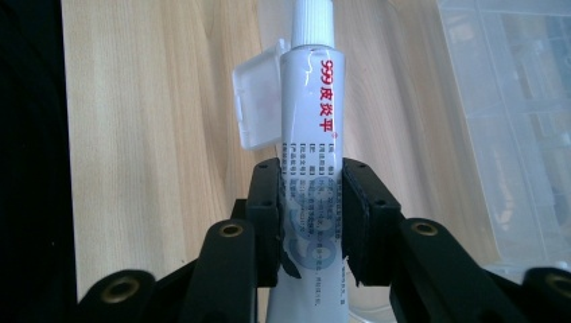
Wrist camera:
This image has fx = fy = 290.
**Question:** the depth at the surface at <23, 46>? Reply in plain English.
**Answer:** Along the camera's viewing axis, the surface at <23, 46> is 25cm out.

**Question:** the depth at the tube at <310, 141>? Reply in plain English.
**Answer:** Along the camera's viewing axis, the tube at <310, 141> is 9cm out.

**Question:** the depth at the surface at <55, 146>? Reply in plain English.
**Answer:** Along the camera's viewing axis, the surface at <55, 146> is 24cm out.

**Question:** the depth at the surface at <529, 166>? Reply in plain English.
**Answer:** Along the camera's viewing axis, the surface at <529, 166> is 36cm out.

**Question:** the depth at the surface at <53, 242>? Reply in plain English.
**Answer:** Along the camera's viewing axis, the surface at <53, 242> is 23cm out.

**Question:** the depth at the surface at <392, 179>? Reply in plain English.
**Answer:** Along the camera's viewing axis, the surface at <392, 179> is 31cm out.

